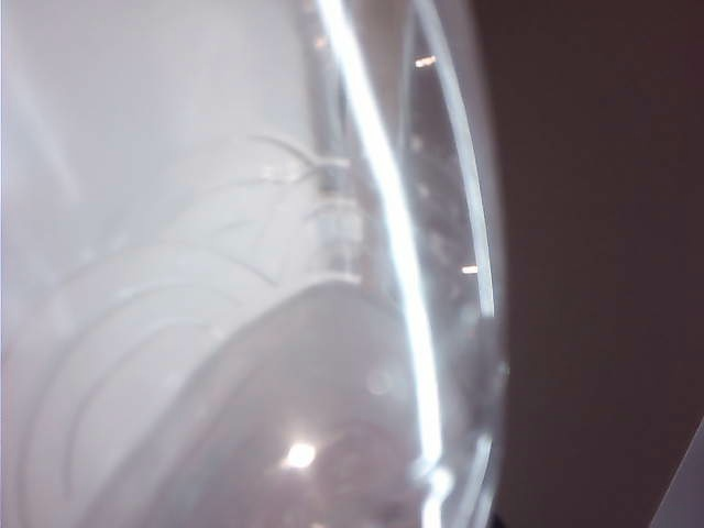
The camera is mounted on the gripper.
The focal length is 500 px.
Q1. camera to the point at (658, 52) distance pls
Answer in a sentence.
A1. The point at (658, 52) is at a depth of 38.3 cm.

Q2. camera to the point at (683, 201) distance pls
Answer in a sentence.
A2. The point at (683, 201) is at a depth of 41.3 cm.

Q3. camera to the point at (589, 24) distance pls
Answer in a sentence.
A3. The point at (589, 24) is at a depth of 39.7 cm.

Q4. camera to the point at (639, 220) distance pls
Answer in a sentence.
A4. The point at (639, 220) is at a depth of 43.5 cm.

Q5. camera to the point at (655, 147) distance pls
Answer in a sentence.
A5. The point at (655, 147) is at a depth of 40.8 cm.

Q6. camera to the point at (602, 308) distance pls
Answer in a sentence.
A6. The point at (602, 308) is at a depth of 47.9 cm.

